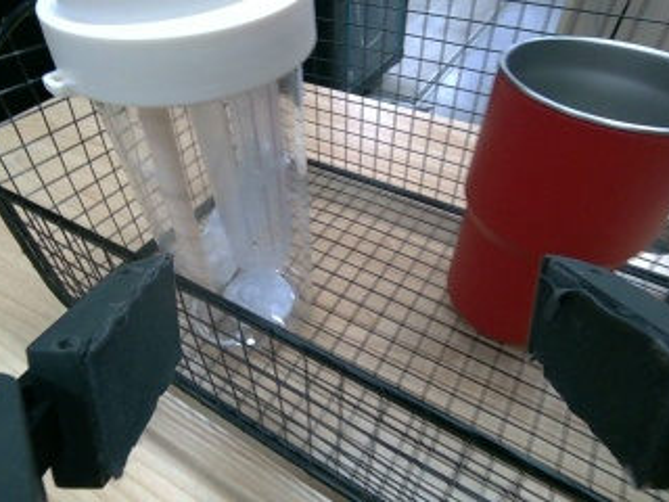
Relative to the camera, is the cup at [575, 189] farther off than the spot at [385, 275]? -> no
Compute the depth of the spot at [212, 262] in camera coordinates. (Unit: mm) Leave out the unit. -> 176
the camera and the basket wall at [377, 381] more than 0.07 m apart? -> yes
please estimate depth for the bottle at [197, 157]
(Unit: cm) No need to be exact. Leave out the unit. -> 14
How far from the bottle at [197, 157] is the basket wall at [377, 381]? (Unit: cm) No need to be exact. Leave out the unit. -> 9
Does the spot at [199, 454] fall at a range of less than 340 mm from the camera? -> yes
